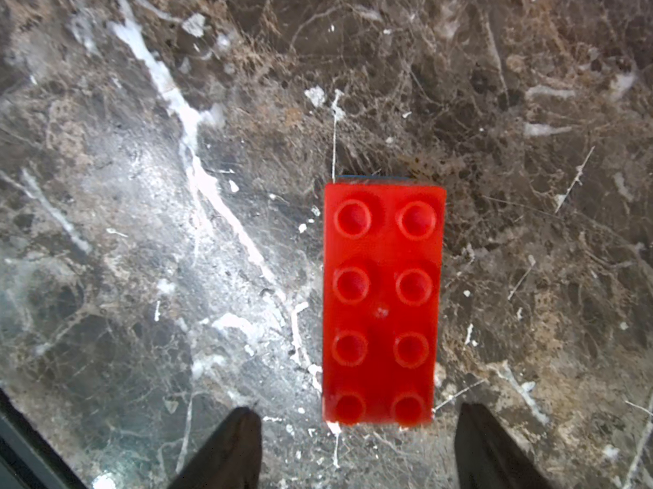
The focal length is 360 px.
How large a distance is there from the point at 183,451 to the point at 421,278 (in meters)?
0.185

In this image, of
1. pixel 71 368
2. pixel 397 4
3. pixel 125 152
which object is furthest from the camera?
pixel 71 368

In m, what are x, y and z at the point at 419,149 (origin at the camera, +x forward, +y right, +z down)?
(0.172, 0.046, -0.044)

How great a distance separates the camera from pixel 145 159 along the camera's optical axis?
18.4 cm

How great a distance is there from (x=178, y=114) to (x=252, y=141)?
37 mm

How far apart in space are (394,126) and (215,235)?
0.337 feet

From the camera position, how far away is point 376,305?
9.4 centimetres

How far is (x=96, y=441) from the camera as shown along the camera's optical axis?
0.216 m

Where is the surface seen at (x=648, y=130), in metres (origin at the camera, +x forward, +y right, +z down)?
(0.161, 0.160, -0.053)

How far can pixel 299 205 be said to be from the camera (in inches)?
7.17

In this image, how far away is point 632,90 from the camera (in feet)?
0.521

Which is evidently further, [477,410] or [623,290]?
[623,290]

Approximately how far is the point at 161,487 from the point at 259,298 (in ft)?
0.383

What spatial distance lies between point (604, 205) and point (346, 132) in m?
0.135

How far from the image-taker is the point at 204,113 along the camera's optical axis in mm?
177

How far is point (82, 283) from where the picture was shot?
0.652 feet

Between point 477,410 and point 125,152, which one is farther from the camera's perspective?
point 125,152

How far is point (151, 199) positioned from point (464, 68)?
164 millimetres

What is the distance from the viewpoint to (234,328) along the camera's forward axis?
197 mm

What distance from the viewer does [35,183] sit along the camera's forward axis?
19.0 centimetres

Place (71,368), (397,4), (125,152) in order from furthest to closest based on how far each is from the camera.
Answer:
(71,368), (125,152), (397,4)

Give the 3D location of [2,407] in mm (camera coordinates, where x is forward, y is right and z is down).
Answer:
(215, -170, 79)

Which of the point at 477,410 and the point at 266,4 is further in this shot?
the point at 266,4
